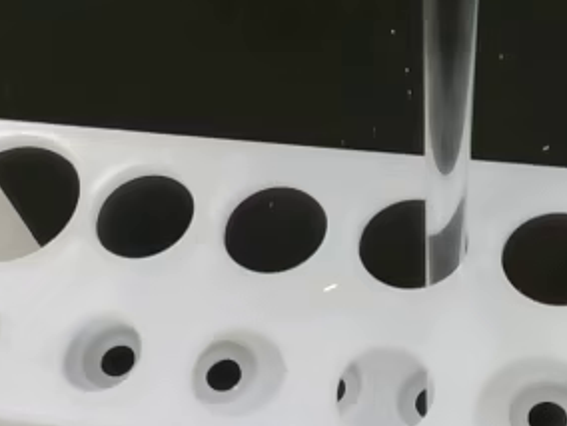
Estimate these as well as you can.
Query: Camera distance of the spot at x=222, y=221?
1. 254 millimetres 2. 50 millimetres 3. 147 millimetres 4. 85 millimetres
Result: 1. 254 millimetres
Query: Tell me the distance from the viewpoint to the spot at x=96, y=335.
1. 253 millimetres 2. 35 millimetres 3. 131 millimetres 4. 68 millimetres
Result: 1. 253 millimetres
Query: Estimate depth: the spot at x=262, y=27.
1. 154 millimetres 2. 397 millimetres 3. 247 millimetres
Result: 2. 397 millimetres
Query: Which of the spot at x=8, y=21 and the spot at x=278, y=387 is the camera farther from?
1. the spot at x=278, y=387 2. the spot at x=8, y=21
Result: 2. the spot at x=8, y=21
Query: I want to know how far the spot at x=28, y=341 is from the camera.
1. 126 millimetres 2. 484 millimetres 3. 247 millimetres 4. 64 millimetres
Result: 3. 247 millimetres
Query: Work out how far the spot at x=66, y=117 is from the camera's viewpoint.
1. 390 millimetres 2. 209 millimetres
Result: 1. 390 millimetres
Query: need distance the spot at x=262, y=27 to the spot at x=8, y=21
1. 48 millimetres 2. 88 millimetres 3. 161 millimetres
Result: 2. 88 millimetres
